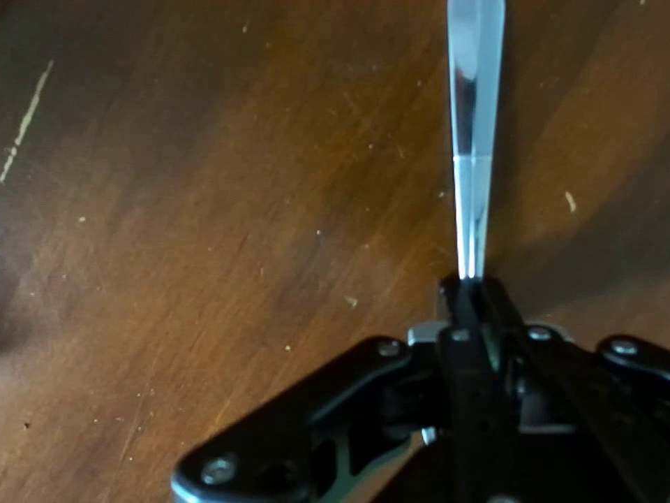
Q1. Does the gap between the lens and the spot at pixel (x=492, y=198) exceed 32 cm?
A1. Nope

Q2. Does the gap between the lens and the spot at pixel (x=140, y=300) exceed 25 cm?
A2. Nope

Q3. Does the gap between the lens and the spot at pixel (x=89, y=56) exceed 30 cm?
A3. Nope

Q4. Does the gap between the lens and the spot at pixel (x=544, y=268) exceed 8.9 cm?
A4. Yep

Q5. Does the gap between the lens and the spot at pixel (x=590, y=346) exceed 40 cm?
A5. Nope

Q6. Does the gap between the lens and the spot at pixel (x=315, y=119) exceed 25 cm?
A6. Nope

